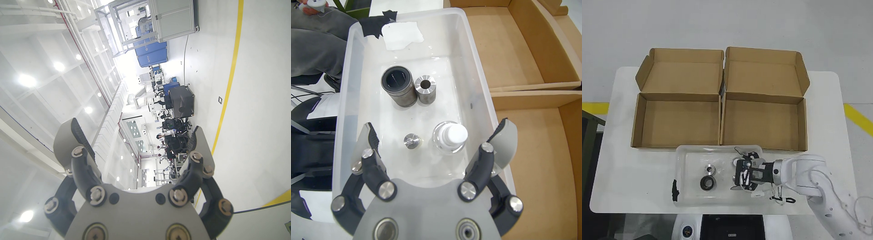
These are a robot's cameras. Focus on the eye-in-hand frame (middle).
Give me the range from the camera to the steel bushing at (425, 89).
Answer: Around 209 millimeters
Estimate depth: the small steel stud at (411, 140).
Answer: Around 172 millimeters
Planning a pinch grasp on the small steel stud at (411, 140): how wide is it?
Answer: Around 25 millimeters
